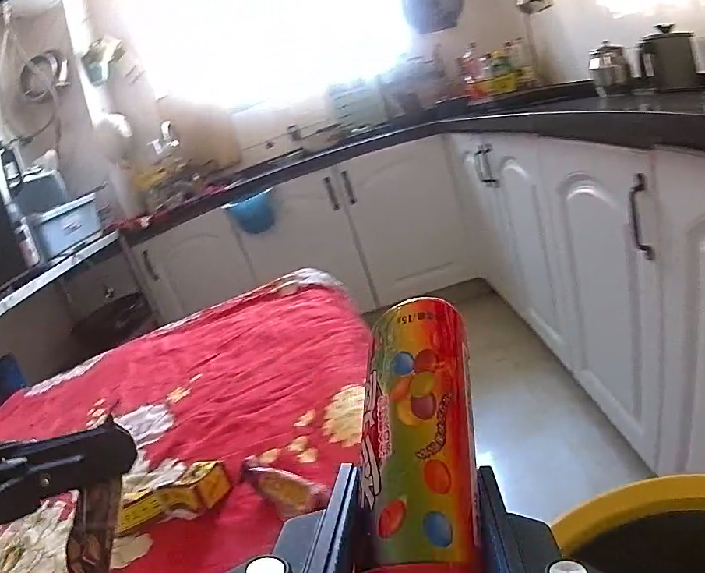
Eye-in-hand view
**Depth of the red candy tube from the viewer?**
101 mm

